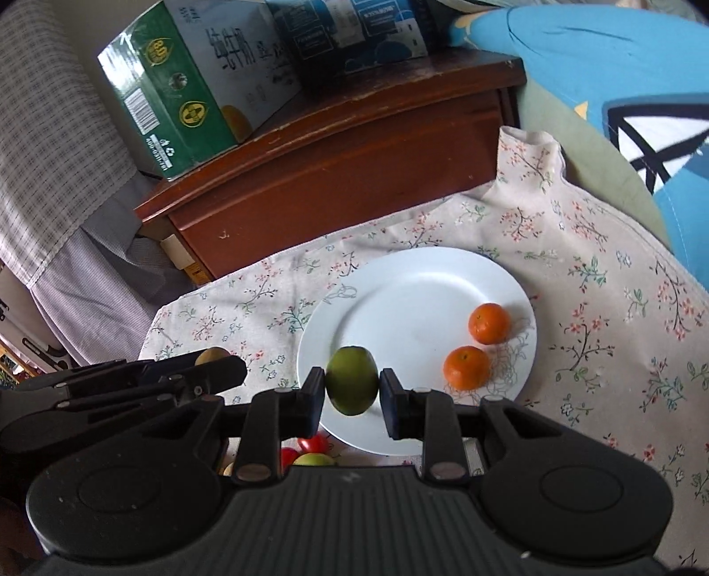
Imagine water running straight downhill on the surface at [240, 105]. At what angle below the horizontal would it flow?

roughly 89 deg

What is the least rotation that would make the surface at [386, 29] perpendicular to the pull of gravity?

roughly 89 deg

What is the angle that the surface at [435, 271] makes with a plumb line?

roughly 70 deg

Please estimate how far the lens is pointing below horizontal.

roughly 41 deg

